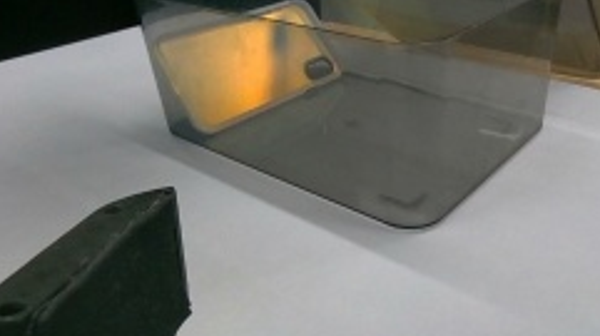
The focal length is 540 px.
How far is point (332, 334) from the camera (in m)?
0.219
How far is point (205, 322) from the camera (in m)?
0.227
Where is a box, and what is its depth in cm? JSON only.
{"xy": [354, 68], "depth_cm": 24.5}
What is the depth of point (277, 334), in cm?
21.9
